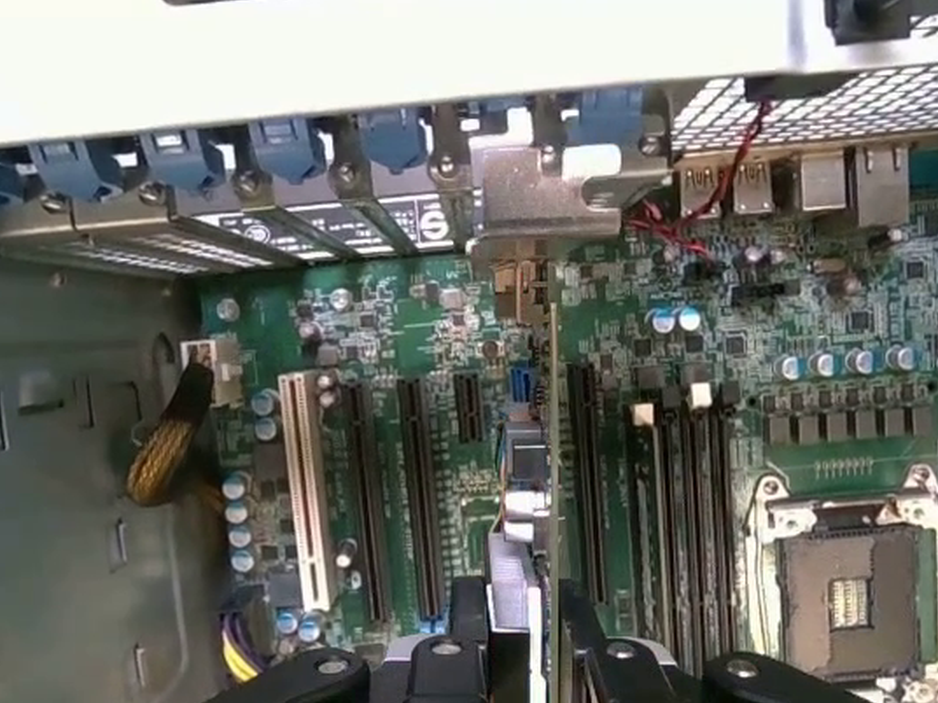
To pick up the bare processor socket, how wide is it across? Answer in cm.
4.9 centimeters
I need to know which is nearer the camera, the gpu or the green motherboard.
the gpu
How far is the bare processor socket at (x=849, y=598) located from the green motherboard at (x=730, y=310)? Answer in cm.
11.8 centimeters
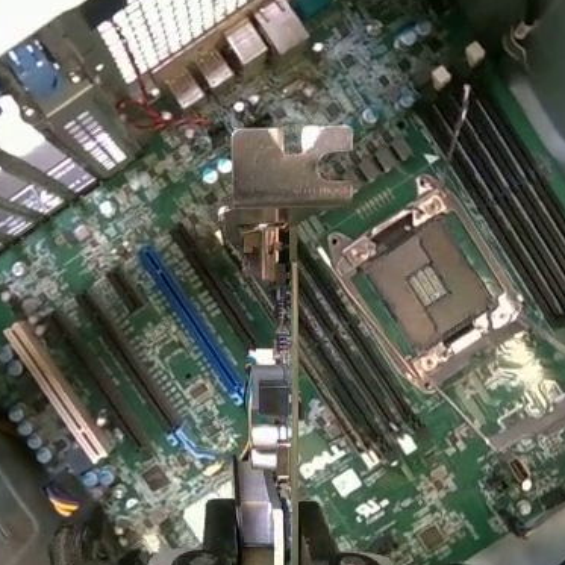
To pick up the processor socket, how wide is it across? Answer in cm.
7.6 centimeters
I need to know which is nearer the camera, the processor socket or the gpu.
the gpu
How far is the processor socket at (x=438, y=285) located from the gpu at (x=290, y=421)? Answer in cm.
20.7 centimeters
